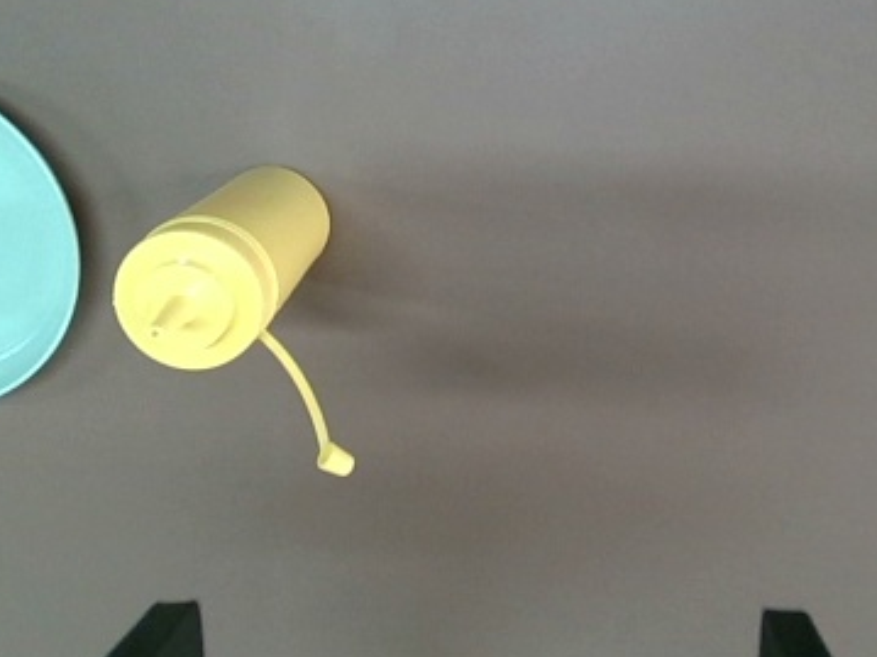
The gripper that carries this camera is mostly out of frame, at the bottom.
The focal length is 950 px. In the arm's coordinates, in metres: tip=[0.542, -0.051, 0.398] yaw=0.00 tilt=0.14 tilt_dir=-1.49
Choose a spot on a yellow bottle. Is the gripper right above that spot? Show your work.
Yellow bottle: at (201, 286)
Spot straight below the gripper: (520, 217)
Error right in the image ~ -0.126 m
Error up in the image ~ 0.004 m
Image right, in the arm's axes = (cos(yaw), sin(yaw)) = (cos(0.00), sin(0.00)) = (1.000, 0.000)
Image up, in the arm's axes = (-sin(yaw), cos(yaw)) = (0.000, 1.000)
Move = error right * image right + error up * image up = -0.126 * (1.000, 0.000) + 0.004 * (0.000, 1.000) = (-0.126, 0.004) m
Goal = tip + move = (0.542, -0.051) + (-0.126, 0.004) = (0.416, -0.047) m
Length of the move = sqrt((-0.126)**2 + 0.004**2) = 0.126 m
Lined up (within 0.02 m)? 0.126 >= 0.02, so no
